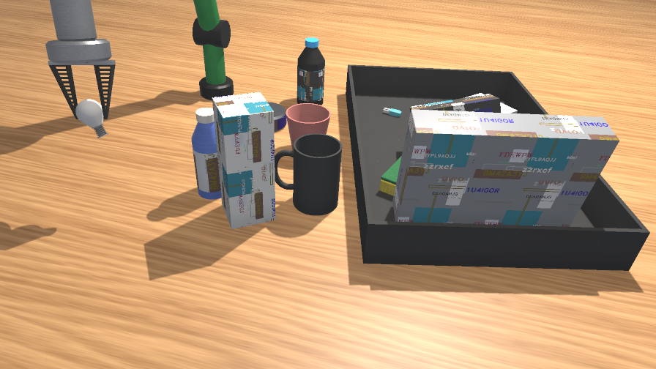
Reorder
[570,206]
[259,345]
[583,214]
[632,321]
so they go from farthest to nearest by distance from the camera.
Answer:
[583,214] → [570,206] → [632,321] → [259,345]

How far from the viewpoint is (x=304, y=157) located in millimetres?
740

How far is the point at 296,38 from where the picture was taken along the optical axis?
1533 mm

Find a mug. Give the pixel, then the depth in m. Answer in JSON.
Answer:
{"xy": [313, 173], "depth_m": 0.751}

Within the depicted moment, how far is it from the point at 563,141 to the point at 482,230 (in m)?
0.164

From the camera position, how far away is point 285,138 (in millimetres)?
1006

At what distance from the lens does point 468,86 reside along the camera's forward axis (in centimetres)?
118.9

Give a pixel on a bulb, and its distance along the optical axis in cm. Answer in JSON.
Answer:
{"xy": [91, 116], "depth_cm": 69.3}

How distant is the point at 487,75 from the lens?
1173 millimetres

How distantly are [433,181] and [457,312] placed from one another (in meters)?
0.189

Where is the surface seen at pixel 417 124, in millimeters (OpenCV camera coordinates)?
(124, -83, 668)

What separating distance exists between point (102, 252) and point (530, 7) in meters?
1.931

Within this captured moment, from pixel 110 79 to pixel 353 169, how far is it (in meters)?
0.436

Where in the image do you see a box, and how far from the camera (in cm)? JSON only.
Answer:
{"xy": [245, 157], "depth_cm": 69.6}

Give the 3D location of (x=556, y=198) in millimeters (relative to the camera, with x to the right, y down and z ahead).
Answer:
(349, 21, 740)

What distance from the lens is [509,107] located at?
99.8 centimetres

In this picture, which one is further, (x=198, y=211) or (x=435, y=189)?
(x=198, y=211)

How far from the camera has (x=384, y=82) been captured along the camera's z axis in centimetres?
118.0

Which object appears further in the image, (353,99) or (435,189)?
(353,99)

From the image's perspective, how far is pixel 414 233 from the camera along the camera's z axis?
2.229 feet
